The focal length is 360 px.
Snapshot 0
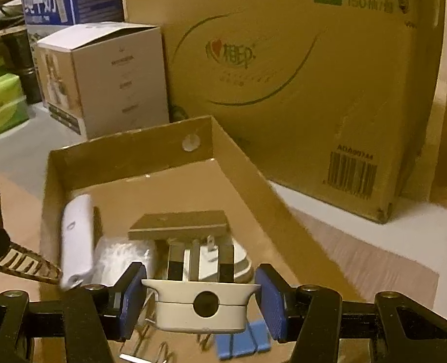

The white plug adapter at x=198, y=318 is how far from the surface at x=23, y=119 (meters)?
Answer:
0.676
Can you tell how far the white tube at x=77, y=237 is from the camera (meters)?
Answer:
0.330
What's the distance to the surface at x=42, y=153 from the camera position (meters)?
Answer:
0.541
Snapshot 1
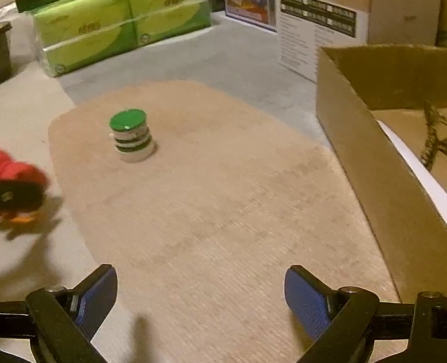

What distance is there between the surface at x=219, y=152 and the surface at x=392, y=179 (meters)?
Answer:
0.148
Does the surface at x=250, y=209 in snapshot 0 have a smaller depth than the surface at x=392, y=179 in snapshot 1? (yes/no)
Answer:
No.
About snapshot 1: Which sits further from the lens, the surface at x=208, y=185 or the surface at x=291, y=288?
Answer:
surface at x=208, y=185
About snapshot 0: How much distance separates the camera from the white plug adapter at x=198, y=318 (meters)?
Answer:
0.118
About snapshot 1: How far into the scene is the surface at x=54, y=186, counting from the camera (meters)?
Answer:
0.270
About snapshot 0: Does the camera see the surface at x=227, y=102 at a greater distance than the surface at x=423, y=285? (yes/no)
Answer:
Yes.
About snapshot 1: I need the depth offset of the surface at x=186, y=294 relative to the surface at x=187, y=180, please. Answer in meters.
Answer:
-0.072
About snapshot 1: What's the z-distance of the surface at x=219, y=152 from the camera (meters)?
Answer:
0.289
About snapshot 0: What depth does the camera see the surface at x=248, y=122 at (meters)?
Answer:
0.438
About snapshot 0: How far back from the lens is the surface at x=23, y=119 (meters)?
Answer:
0.644
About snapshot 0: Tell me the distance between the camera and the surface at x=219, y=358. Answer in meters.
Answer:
0.259
